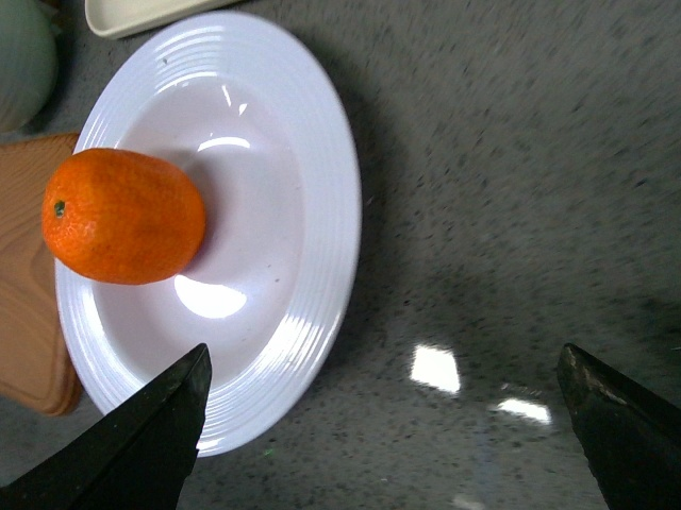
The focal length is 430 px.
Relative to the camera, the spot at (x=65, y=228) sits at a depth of 193 millimetres.
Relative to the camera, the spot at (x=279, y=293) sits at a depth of 215 millimetres.
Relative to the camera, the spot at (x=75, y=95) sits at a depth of 341 millimetres.
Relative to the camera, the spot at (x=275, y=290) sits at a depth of 218 millimetres.
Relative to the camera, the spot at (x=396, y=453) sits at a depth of 185 millimetres.
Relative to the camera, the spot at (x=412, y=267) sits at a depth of 187 millimetres.
